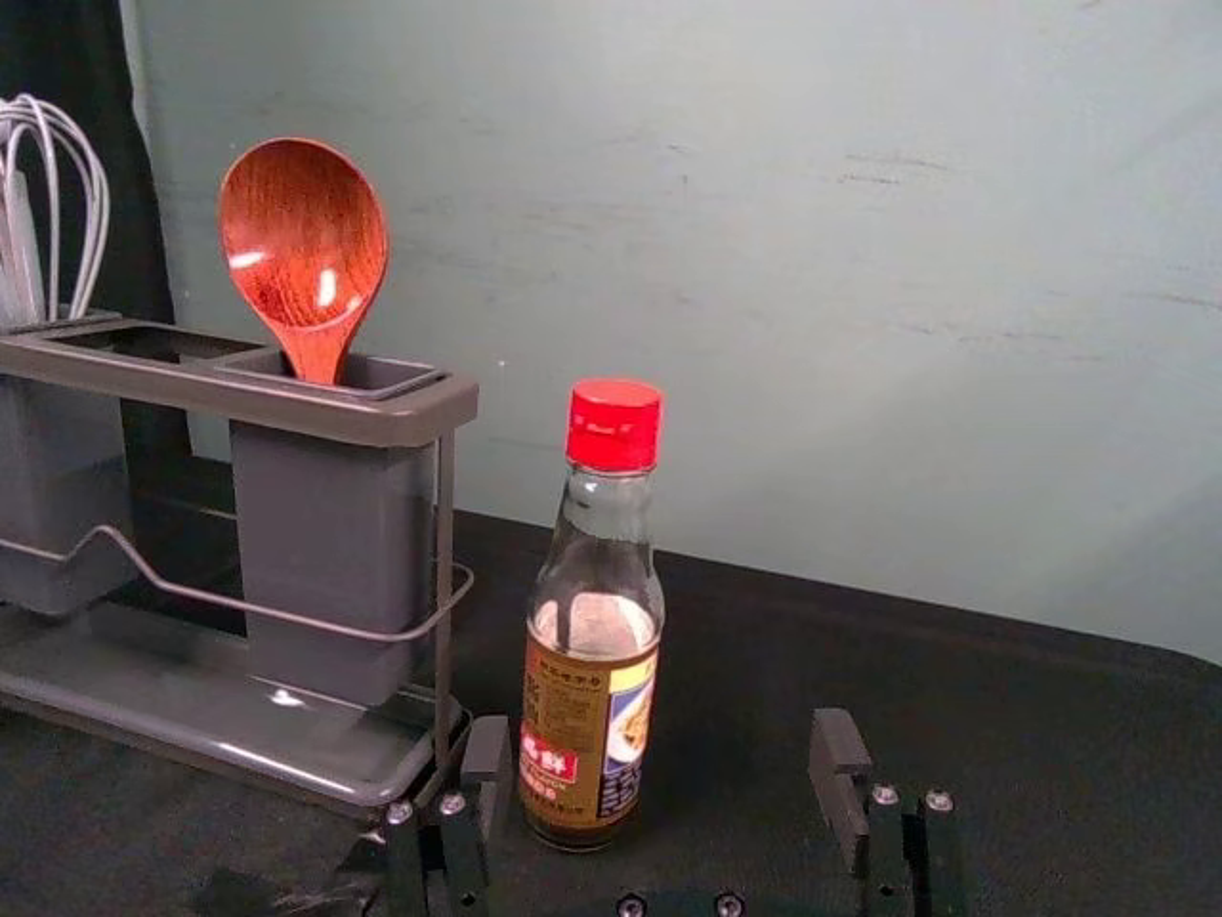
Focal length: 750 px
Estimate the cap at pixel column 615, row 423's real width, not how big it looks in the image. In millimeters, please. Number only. 28
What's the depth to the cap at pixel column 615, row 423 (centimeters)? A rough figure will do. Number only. 23
